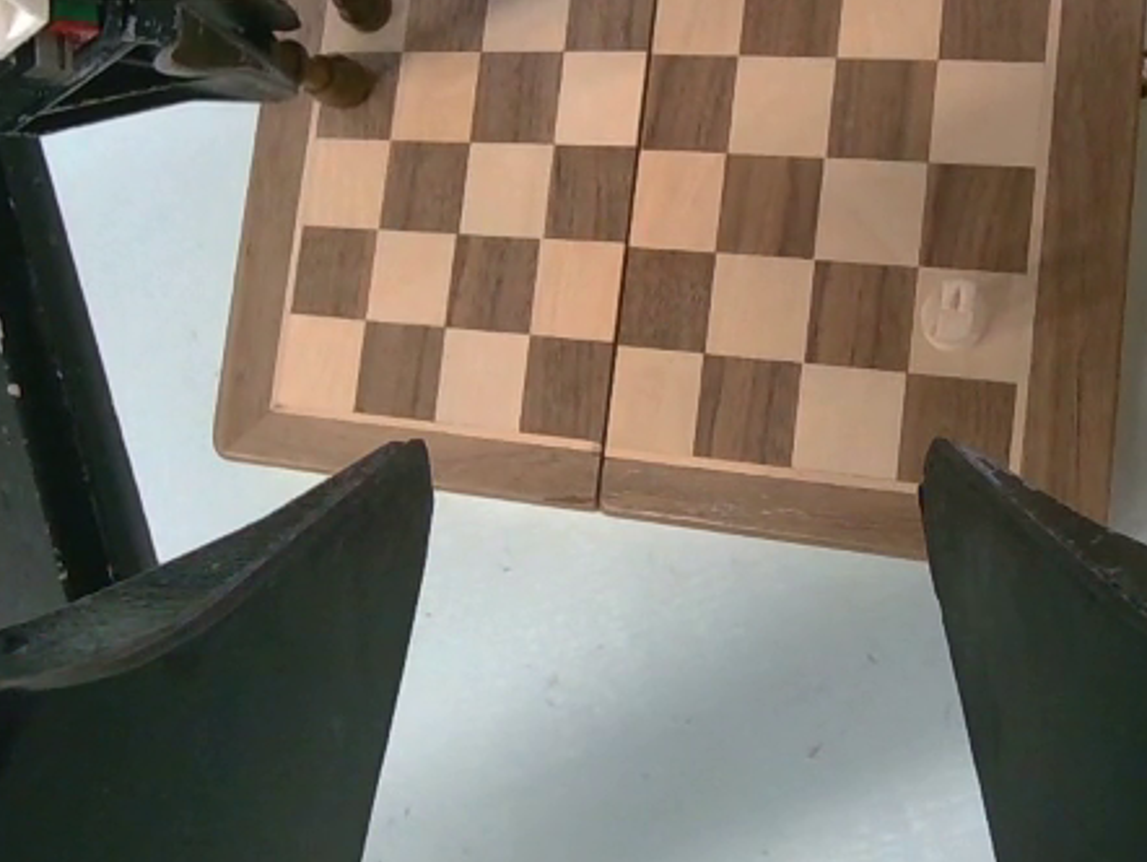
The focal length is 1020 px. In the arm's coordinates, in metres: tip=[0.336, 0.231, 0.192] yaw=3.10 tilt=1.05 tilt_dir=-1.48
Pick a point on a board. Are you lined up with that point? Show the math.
Board: at (753, 55)
Going straight down, the gripper lands at: (799, 480)
Gap right in the picture: about -0.009 m
Gap up in the picture: about 0.128 m
Picture right, in the arm's axes = (cos(yaw), sin(yaw)) = (cos(3.10), sin(3.10)) = (-0.999, 0.042)
Picture up, in the arm's axes = (-sin(yaw), cos(yaw)) = (-0.042, -0.999)
Move = gap right * picture right + gap up * picture up = -0.009 * (-0.999, 0.042) + 0.128 * (-0.042, -0.999) = (0.004, -0.128) m
Goal = tip + move = (0.336, 0.231) + (0.004, -0.128) = (0.340, 0.103) m
Distance to move = sqrt(0.004^2 + (-0.128)^2) = 0.128 m
Lined up (within 0.02 m)? 0.128 >= 0.02, so no
